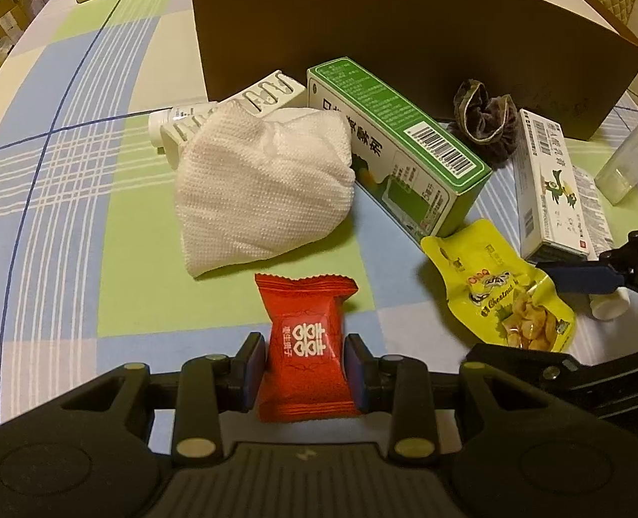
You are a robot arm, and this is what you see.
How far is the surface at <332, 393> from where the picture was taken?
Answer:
Maybe 0.143 m.
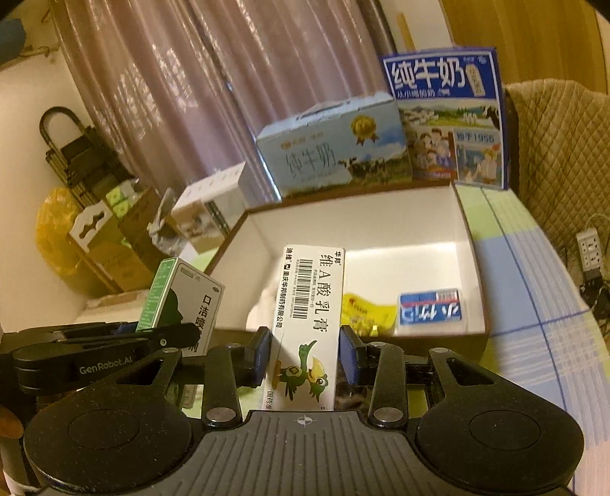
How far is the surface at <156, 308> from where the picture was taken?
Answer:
Maybe 0.195 m.
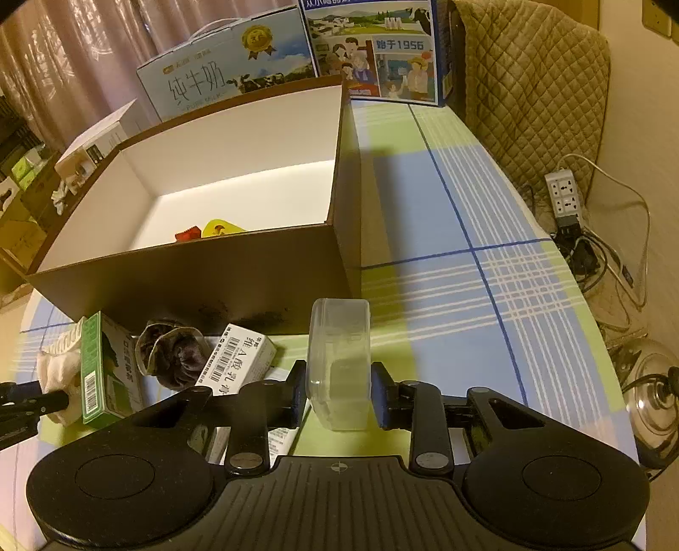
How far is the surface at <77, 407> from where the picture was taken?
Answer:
Maybe 0.213 m.
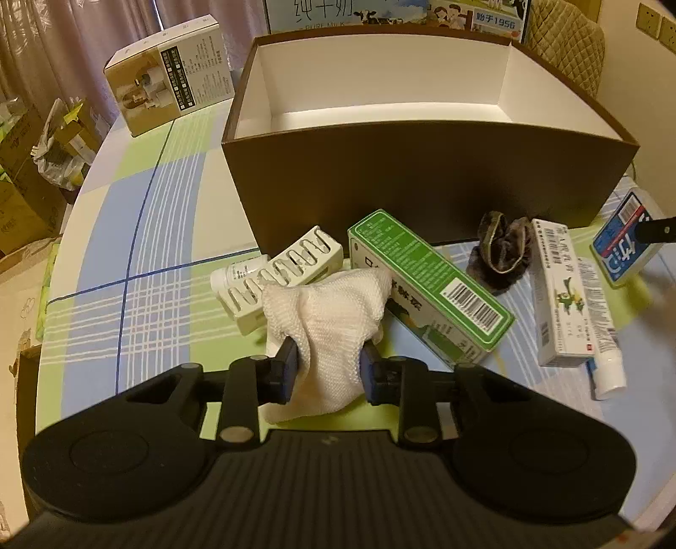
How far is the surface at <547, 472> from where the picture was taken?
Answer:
Maybe 0.041 m.
